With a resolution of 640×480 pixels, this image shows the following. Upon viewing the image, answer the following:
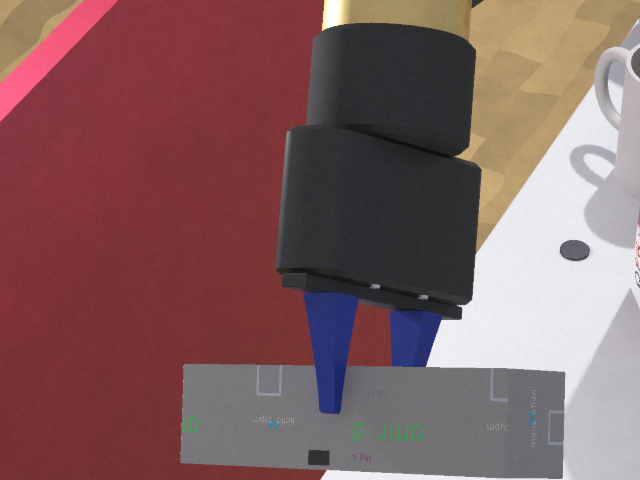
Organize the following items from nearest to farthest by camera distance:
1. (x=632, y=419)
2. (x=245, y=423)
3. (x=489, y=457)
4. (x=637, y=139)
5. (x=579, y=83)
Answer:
(x=489, y=457), (x=245, y=423), (x=632, y=419), (x=637, y=139), (x=579, y=83)

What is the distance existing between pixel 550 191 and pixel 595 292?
0.111 metres

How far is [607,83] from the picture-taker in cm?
182.8

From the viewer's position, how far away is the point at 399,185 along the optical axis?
1089mm

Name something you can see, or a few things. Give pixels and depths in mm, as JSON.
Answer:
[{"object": "coin", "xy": [574, 250], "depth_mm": 1758}, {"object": "box", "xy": [377, 420], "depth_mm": 1064}]

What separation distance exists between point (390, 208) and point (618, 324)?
0.646m

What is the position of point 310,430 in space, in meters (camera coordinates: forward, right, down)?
(1.087, -0.004, 0.082)

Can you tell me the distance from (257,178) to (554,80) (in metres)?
1.491

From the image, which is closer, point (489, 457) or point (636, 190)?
point (489, 457)

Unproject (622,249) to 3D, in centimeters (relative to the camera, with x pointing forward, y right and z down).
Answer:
(176.3, 21.1, 0.7)

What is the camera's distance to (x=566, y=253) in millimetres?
1756

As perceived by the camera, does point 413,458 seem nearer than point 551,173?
Yes

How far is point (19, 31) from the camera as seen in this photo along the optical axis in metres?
3.469

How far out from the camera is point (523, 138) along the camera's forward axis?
3.299m

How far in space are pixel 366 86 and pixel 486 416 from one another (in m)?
0.154

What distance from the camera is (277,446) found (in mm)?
1099

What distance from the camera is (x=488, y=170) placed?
3.248 meters

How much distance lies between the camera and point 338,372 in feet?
3.522
